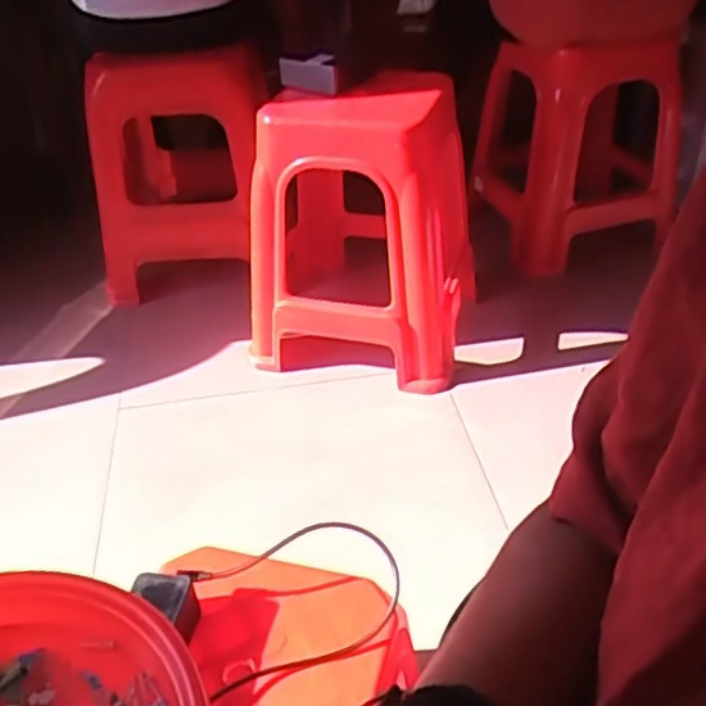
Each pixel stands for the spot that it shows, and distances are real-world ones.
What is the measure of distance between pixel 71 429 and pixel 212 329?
368 mm

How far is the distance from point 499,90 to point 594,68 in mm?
331

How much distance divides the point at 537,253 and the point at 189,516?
3.158ft

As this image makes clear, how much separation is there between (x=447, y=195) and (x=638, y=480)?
45.85 inches

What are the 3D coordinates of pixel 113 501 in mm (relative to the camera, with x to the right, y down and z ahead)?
(-399, 247, 1251)

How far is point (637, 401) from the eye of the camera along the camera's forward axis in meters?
0.302

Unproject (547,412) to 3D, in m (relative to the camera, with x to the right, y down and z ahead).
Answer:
(0.340, 0.104, 1.310)

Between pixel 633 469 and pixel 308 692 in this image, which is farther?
pixel 308 692

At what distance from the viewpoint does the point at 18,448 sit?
1.433 metres

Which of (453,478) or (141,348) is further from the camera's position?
(141,348)

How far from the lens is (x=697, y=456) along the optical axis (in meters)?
0.267

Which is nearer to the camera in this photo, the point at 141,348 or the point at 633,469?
the point at 633,469

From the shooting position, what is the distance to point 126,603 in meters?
0.401

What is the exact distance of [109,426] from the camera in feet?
4.883

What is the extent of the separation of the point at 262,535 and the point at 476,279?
782 millimetres

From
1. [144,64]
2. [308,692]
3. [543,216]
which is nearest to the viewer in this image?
[308,692]

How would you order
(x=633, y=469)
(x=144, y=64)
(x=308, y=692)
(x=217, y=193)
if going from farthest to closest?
(x=217, y=193)
(x=144, y=64)
(x=308, y=692)
(x=633, y=469)

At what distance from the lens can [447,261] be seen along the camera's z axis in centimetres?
146.6

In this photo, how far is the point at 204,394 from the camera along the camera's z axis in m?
1.404

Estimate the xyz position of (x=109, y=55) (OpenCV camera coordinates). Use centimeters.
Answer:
(-43.1, -52.7, 133.0)

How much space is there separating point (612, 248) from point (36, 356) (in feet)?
4.205

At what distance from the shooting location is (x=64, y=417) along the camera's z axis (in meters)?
1.427

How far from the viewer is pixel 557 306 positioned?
172.4 centimetres
